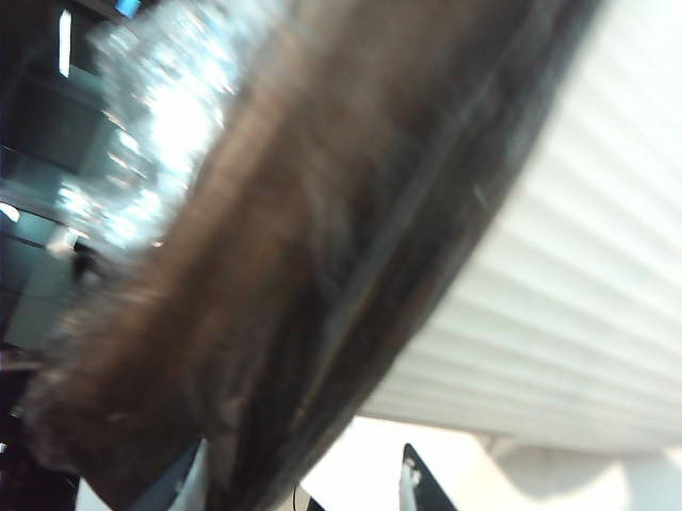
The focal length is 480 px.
estimated 3D distance, the surface at x=210, y=160 to the surface at x=649, y=313: 5 inches.
depth to the surface at x=566, y=494: 10 inches.
proximity winner the surface at x=92, y=98 vs the surface at x=210, y=160: The surface at x=210, y=160.
